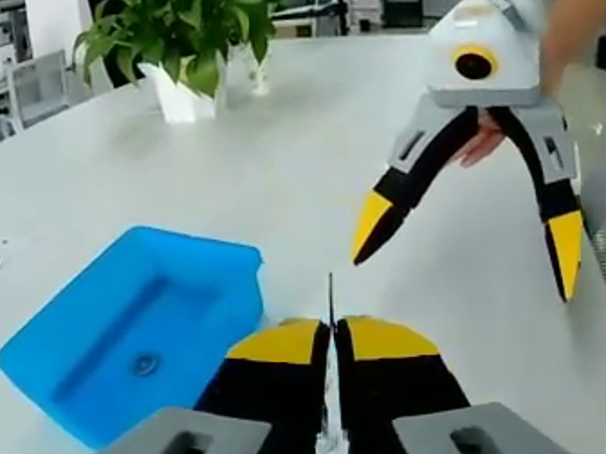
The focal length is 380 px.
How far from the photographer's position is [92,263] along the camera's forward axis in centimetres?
25.2

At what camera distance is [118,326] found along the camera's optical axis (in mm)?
266

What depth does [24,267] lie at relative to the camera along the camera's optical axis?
33.1 centimetres

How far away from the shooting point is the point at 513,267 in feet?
0.91

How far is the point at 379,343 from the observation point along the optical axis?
97mm

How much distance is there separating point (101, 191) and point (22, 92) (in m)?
2.22

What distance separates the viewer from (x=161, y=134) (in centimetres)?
64.4

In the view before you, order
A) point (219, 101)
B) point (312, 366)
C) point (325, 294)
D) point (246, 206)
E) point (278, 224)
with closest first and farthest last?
point (312, 366)
point (325, 294)
point (278, 224)
point (246, 206)
point (219, 101)

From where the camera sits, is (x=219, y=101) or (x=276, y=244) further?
(x=219, y=101)

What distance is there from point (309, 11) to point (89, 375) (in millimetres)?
1940

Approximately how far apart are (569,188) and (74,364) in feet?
1.12

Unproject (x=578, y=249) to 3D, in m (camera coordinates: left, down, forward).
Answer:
(-0.153, 0.021, 0.175)

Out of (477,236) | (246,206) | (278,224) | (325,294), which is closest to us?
(325,294)

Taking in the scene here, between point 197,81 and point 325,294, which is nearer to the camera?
point 325,294

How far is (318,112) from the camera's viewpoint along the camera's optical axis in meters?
0.66

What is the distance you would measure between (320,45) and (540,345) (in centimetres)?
142.3

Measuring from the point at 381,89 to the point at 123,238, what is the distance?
25.48 inches

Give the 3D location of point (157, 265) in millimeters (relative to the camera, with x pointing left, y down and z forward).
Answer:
(120, 36, 303)

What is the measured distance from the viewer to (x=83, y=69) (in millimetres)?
514

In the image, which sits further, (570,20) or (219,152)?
(219,152)

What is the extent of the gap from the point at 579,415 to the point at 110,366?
0.977 ft

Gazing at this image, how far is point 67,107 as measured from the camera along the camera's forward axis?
2098 millimetres

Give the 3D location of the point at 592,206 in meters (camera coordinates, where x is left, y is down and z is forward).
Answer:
(-0.288, -0.005, 0.303)
